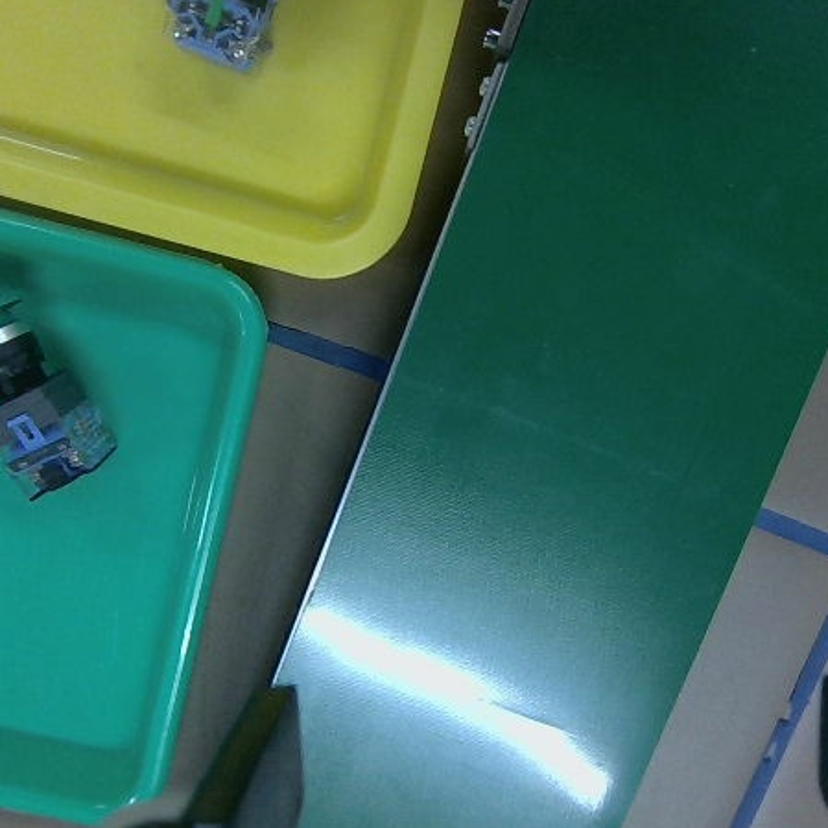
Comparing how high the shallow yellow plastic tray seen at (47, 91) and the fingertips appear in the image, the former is higher.
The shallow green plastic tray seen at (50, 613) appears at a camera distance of 38.2 centimetres.
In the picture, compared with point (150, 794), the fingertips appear higher.
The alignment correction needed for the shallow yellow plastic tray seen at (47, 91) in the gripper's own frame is 19.4 centimetres left and 15.9 centimetres up.
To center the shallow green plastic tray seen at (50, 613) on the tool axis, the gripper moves 20.9 centimetres left and 6.6 centimetres down.
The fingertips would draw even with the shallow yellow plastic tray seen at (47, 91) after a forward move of 20.8 centimetres.
